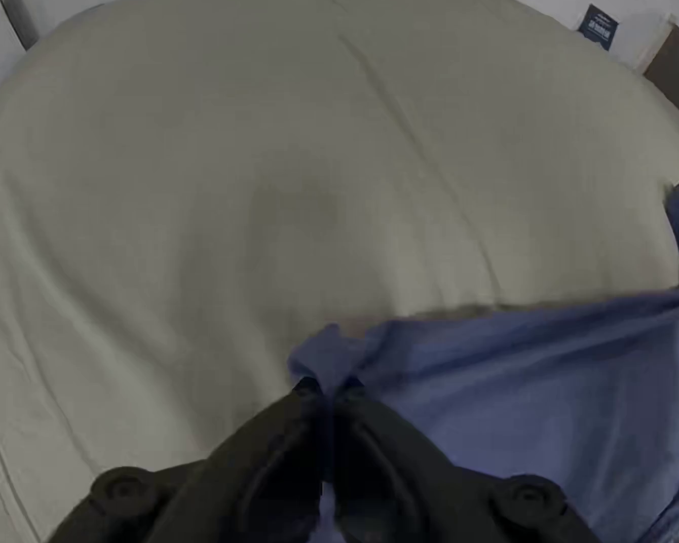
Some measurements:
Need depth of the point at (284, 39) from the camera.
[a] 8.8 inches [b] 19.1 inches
[a] 8.8 inches
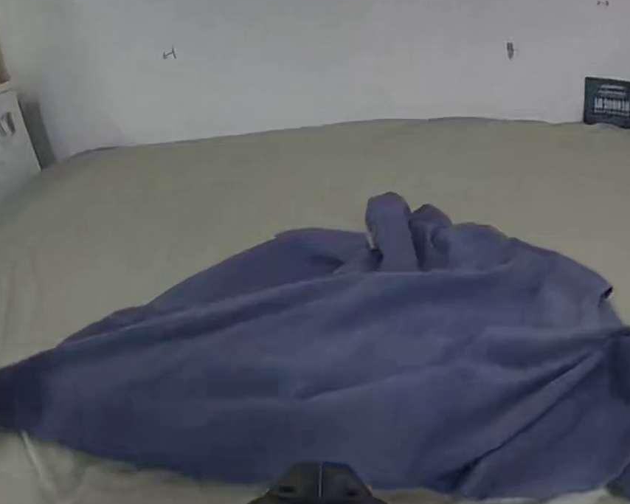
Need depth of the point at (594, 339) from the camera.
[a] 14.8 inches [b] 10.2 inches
[b] 10.2 inches
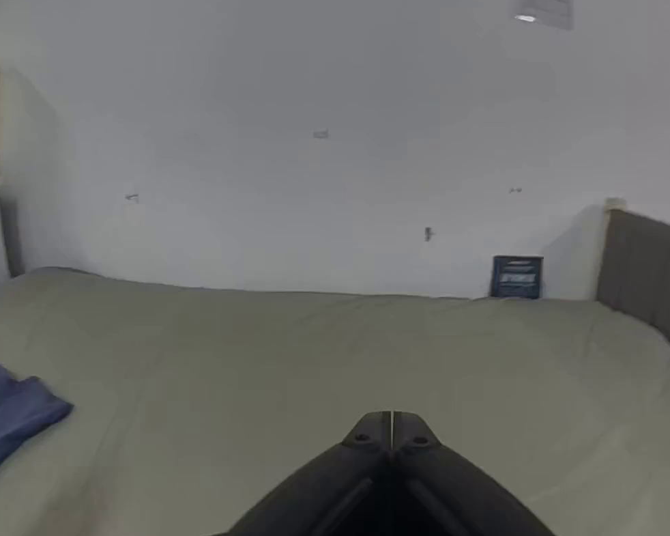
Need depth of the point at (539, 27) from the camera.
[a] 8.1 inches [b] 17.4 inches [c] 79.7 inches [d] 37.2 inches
[d] 37.2 inches
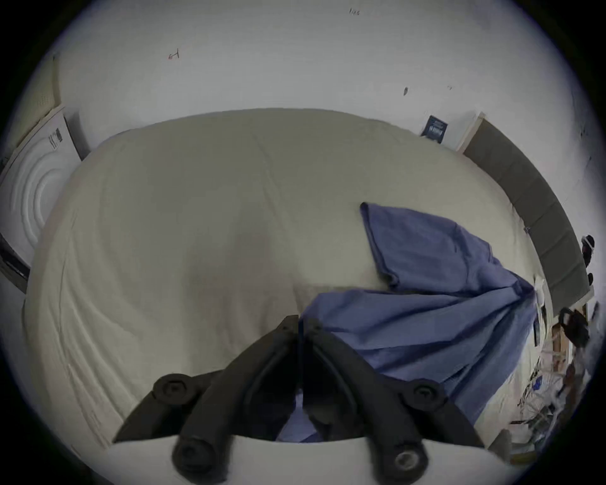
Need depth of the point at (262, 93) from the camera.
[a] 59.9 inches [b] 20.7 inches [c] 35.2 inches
[b] 20.7 inches
